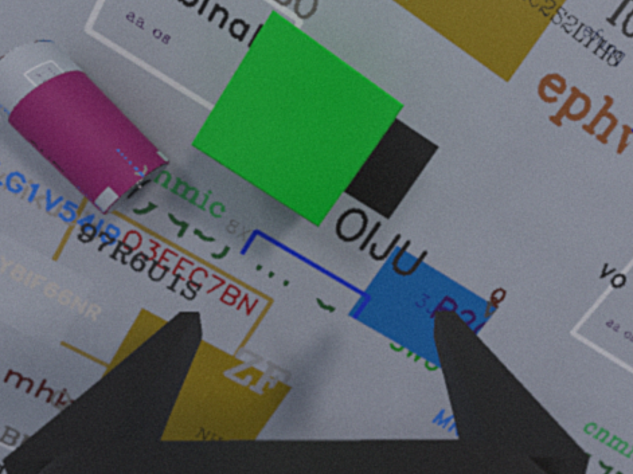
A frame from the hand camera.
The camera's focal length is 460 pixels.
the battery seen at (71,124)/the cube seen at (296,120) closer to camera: the cube
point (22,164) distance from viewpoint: 21 centimetres
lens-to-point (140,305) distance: 23 centimetres
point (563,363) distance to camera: 23 centimetres
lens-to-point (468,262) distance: 21 centimetres
